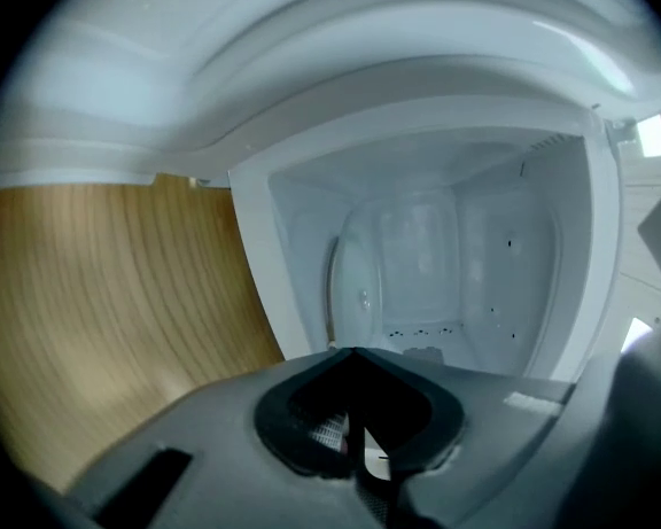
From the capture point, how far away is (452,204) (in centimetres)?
25.8

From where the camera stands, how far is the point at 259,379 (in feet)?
0.225

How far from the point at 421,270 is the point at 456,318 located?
5.24 inches

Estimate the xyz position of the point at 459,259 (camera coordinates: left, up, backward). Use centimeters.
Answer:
(-24.2, 1.0, -27.5)

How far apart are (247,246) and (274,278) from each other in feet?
0.084

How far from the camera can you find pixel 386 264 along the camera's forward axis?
1.074ft

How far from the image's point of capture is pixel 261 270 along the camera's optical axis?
0.337ft

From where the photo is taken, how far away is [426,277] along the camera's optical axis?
12.16 inches

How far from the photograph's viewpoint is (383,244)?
1.047 feet

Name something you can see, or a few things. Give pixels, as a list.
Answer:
- worktop [115,306]

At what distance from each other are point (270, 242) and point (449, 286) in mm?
339

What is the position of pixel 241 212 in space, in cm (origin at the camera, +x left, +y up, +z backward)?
(5.2, 3.0, -9.5)

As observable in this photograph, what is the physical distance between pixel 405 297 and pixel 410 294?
12 millimetres

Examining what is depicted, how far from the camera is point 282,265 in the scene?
3.86 inches

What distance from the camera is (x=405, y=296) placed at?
331 mm
